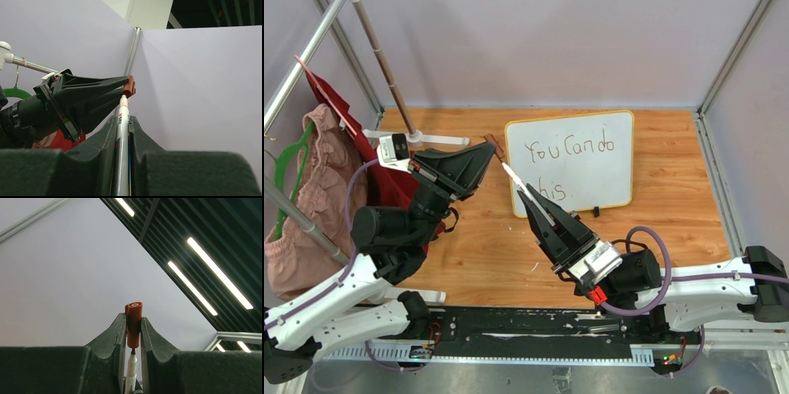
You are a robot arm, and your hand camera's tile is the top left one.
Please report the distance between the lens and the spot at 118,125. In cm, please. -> 13.1 cm.
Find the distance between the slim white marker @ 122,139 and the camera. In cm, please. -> 11.3 cm.
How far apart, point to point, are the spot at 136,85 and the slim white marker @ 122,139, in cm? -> 92.0 cm.
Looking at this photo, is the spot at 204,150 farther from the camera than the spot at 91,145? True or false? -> True.
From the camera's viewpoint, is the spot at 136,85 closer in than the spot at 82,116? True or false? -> False.
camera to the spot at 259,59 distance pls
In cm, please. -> 69.8 cm.
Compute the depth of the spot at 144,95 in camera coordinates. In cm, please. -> 97.8 cm.
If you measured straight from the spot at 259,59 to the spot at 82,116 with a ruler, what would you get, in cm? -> 77.4 cm.
